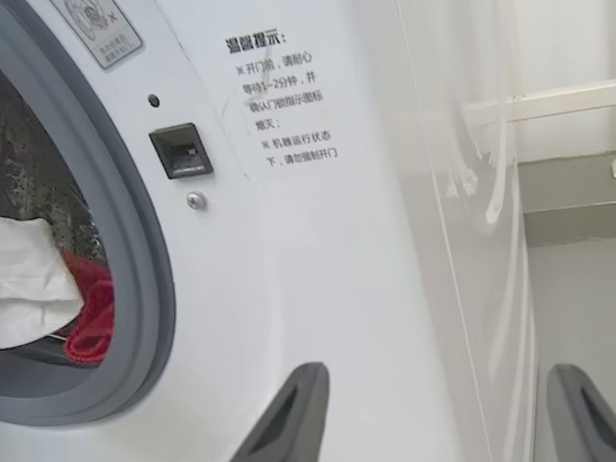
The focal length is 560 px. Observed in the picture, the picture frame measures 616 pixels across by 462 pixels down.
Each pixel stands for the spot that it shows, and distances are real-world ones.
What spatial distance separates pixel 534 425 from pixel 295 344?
18.75 inches

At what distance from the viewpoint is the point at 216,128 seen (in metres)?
0.26

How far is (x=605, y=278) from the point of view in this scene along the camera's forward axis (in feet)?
2.98

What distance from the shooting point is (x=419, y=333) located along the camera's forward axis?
248 millimetres

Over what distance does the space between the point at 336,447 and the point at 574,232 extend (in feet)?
2.96

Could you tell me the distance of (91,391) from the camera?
39.2 cm

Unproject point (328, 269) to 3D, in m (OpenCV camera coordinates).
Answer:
(0.009, 0.017, 0.249)

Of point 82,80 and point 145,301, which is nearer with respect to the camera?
point 82,80

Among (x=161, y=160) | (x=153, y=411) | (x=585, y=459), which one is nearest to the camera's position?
(x=585, y=459)

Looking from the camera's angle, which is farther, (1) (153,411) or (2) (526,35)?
(2) (526,35)

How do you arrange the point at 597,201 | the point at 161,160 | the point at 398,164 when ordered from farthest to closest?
the point at 597,201
the point at 161,160
the point at 398,164

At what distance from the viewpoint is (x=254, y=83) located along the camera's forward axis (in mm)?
223

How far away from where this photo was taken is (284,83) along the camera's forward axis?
21.9cm

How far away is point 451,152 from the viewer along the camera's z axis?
0.30m

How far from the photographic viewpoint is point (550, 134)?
3.937 feet

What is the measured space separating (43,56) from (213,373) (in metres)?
0.18

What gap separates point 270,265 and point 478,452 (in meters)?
0.17

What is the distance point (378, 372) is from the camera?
0.877ft

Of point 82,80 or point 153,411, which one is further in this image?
point 153,411

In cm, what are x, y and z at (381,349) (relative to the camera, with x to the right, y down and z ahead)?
(3.4, 5.6, 26.0)

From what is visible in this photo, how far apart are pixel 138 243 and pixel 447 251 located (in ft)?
0.52

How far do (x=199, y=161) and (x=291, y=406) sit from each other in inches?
7.52

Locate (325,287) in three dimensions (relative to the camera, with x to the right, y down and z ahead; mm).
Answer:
(8, 25, 255)
